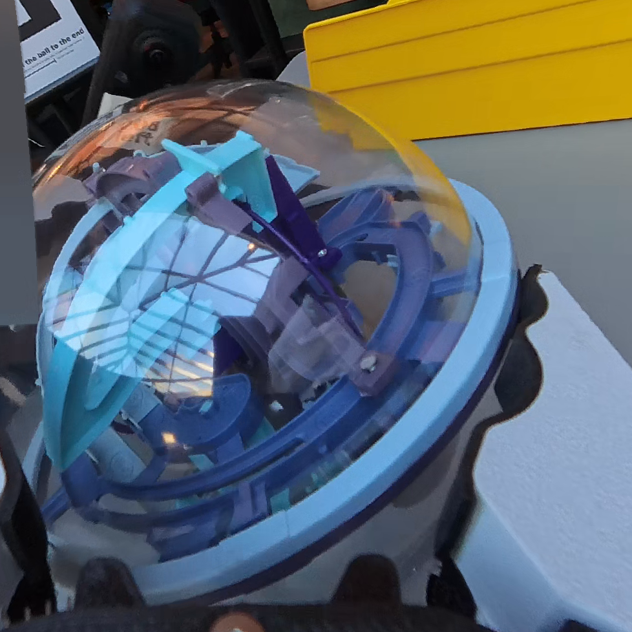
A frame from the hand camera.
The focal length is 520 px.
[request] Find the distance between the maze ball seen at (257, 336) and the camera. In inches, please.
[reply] 4
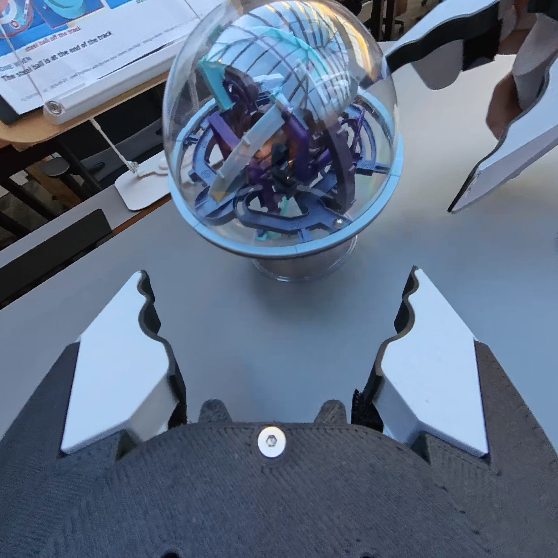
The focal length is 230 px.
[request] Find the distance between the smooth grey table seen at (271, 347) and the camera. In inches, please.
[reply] 7
